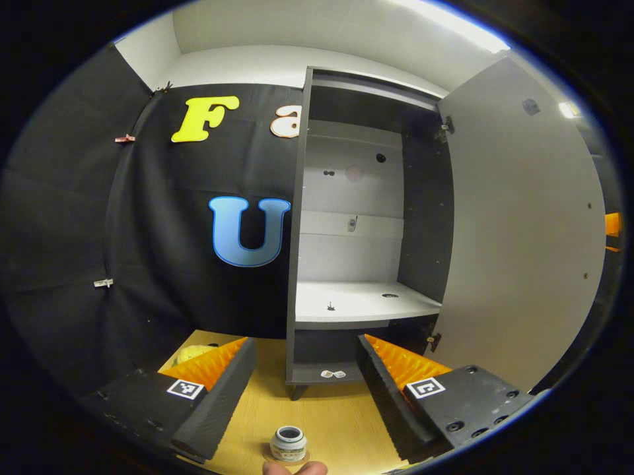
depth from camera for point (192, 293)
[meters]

0.738 m

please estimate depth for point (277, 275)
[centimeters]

80.1 cm

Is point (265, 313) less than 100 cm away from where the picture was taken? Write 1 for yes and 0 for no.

1

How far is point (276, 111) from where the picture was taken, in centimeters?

79.9 cm

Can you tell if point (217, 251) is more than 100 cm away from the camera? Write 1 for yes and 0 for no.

0

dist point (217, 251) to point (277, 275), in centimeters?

26.0 cm

